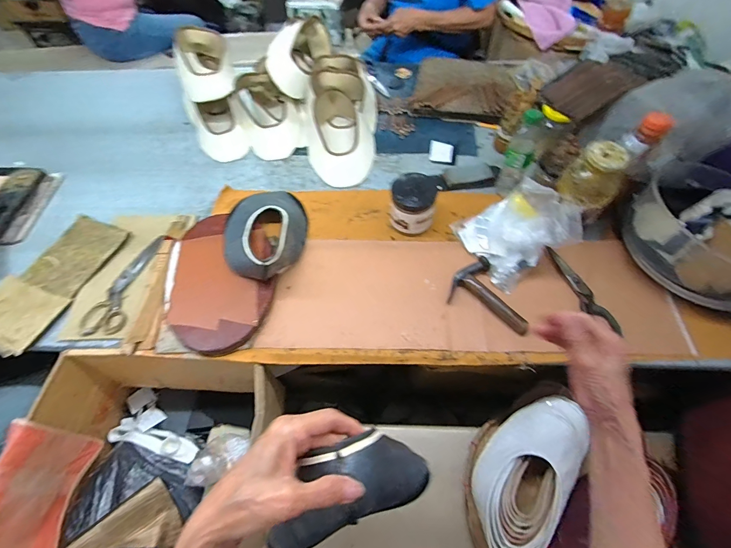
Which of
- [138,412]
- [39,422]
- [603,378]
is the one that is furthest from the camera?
[138,412]

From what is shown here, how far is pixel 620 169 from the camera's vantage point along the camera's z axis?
0.575m

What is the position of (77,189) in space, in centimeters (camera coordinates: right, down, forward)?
(-71.1, -21.0, 83.3)

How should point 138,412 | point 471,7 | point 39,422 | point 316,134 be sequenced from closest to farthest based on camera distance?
point 39,422 → point 138,412 → point 316,134 → point 471,7

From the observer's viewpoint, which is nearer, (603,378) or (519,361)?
(603,378)

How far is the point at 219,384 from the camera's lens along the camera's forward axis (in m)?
0.677

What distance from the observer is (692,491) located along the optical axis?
608 mm

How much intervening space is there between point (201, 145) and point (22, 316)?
0.533 metres

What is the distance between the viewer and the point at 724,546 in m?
0.560

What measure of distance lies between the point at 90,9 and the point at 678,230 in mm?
2175

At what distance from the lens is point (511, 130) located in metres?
0.772

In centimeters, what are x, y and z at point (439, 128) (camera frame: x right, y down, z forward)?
(19.8, -39.2, 90.5)

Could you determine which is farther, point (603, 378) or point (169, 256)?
point (169, 256)

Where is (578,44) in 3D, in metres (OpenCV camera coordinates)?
(0.625, -0.674, 0.989)

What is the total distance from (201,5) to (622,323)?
277.8 cm

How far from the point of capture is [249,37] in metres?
1.807

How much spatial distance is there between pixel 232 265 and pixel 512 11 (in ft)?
3.836

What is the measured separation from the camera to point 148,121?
957mm

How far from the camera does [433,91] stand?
91.7 centimetres

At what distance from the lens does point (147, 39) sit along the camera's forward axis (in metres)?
1.546

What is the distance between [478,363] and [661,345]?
0.314 meters

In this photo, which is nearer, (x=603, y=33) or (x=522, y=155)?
(x=522, y=155)

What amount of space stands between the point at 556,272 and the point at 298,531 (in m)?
0.595
